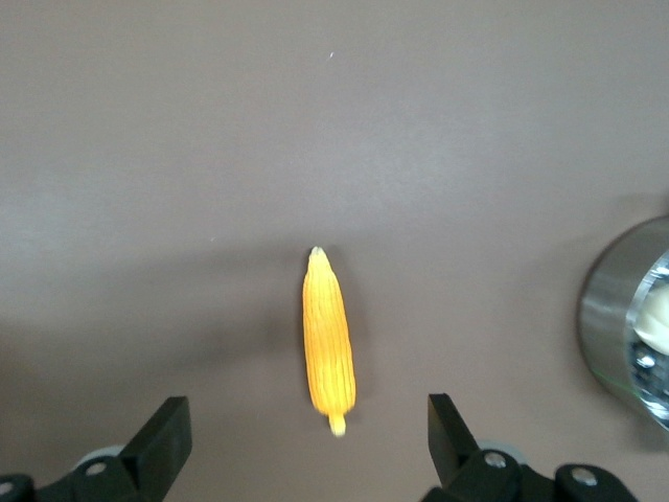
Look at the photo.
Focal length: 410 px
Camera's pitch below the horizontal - 83 deg
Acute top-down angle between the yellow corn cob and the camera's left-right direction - 84 deg
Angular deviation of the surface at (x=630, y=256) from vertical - 9 deg
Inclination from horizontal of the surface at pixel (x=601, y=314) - 82 deg
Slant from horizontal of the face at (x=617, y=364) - 83 deg
